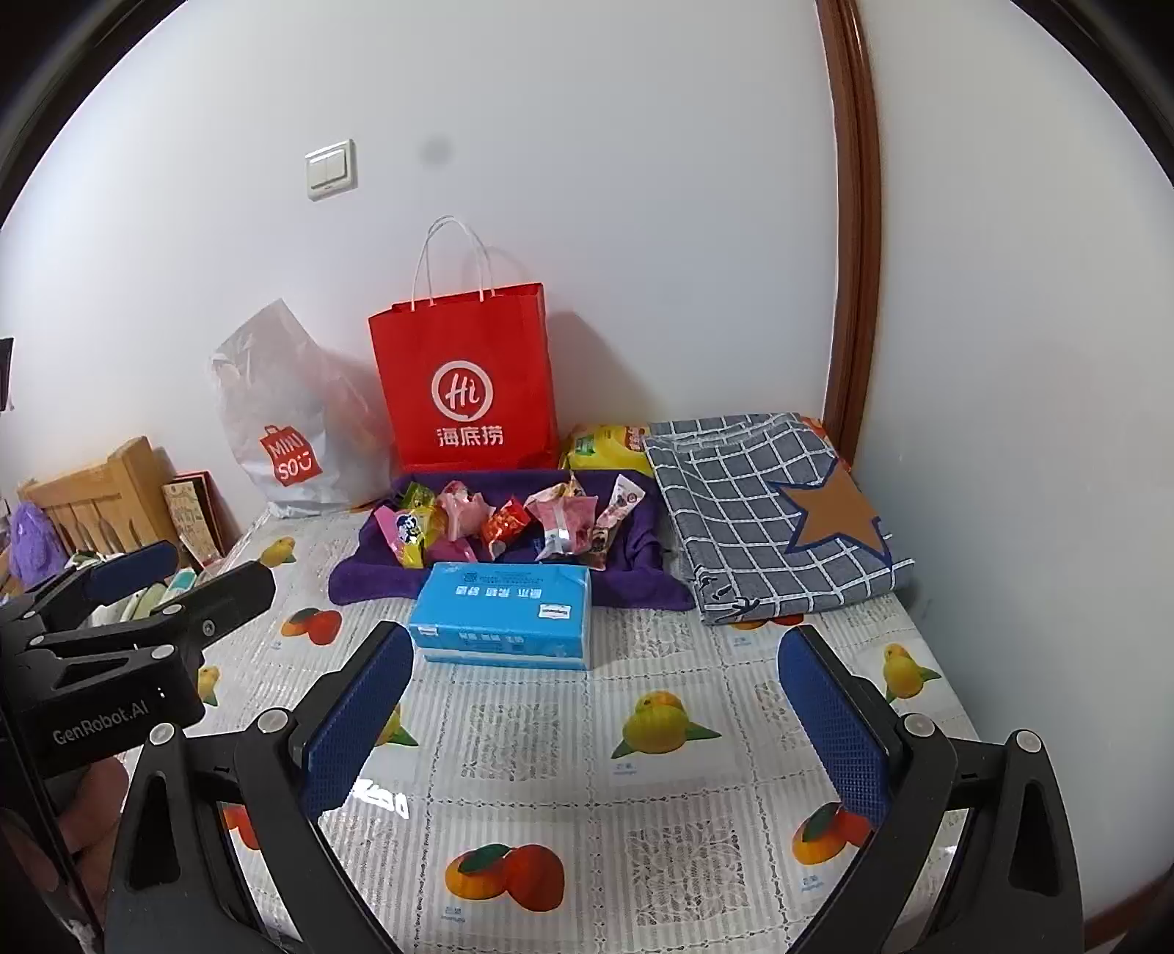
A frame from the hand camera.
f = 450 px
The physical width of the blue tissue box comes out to 9.2 centimetres.
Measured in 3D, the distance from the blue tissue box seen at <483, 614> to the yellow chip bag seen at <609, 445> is 34.4 centimetres.
